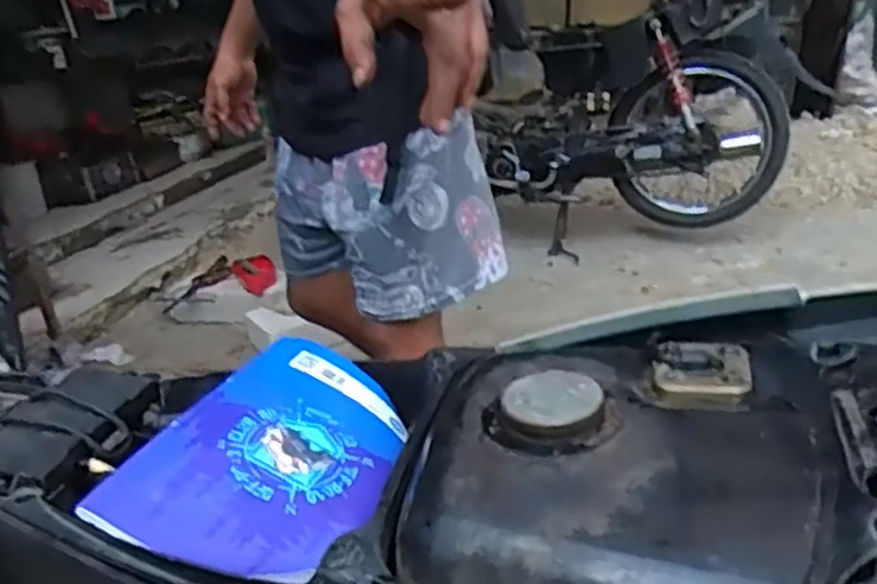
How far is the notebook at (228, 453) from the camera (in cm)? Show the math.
Edges: (141, 548), (352, 362)
Real size ≈ 18.2 cm
Apparent size = sqrt((352 - 141)^2 + (548 - 362)^2) = 281 px
Focal length ≈ 780 px
Distance = focal length * real size / apparent size = 780 * 18.2 / 281 = 50.5 cm
